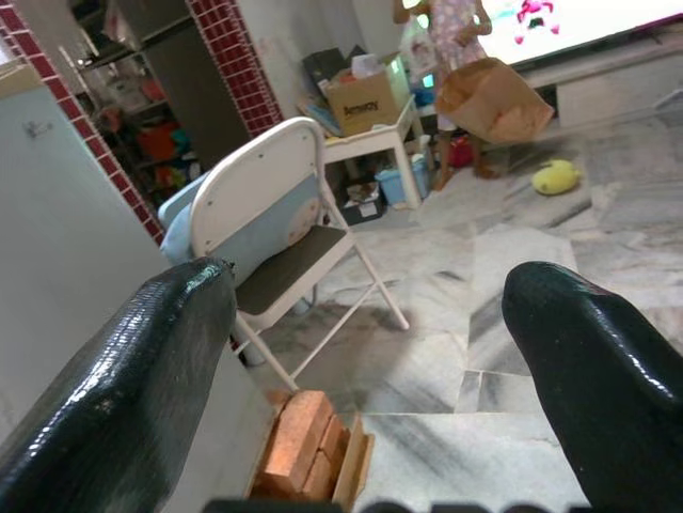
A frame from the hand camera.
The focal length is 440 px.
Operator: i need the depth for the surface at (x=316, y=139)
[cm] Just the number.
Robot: 107.8
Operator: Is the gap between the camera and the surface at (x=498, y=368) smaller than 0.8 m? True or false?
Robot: false
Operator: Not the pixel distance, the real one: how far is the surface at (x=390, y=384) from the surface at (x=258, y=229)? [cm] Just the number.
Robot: 56.6
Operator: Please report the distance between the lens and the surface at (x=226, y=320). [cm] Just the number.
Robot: 9.8
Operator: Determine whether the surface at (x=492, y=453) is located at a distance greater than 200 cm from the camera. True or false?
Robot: false
